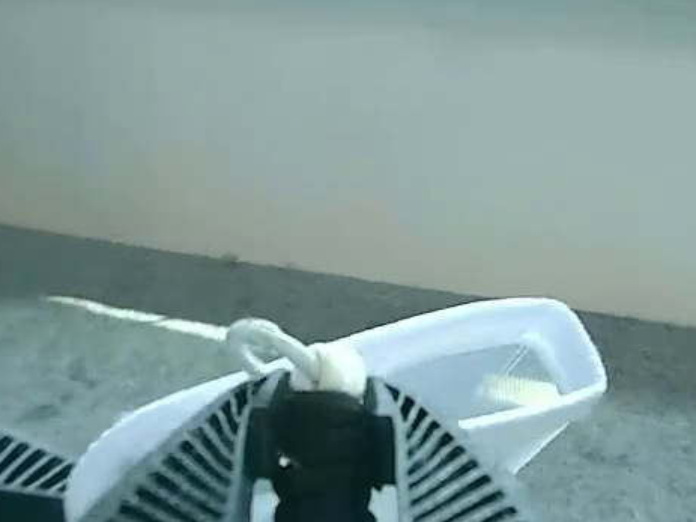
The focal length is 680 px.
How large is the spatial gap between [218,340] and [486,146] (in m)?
0.240

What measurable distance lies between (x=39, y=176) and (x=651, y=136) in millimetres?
519

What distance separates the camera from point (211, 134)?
559mm

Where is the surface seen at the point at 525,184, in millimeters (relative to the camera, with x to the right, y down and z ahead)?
(130, -56, 493)

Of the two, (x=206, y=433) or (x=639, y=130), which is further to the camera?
(x=639, y=130)

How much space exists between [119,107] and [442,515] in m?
0.552

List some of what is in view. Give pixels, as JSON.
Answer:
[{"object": "zip cord", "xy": [320, 494]}, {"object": "pouch", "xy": [501, 366]}]

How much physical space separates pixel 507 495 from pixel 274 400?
45 millimetres

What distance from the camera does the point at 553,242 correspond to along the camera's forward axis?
505 millimetres

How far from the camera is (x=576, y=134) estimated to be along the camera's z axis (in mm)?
464

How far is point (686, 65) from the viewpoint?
42.0cm

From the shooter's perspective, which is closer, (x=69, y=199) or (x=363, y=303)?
(x=363, y=303)

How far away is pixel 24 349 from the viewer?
488 millimetres

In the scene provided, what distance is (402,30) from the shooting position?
0.471 m

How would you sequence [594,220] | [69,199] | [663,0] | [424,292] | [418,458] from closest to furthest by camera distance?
[418,458] < [663,0] < [594,220] < [424,292] < [69,199]

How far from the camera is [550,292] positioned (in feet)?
1.719

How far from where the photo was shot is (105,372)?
0.465m

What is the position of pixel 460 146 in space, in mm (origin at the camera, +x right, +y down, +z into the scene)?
(83, -84, 497)
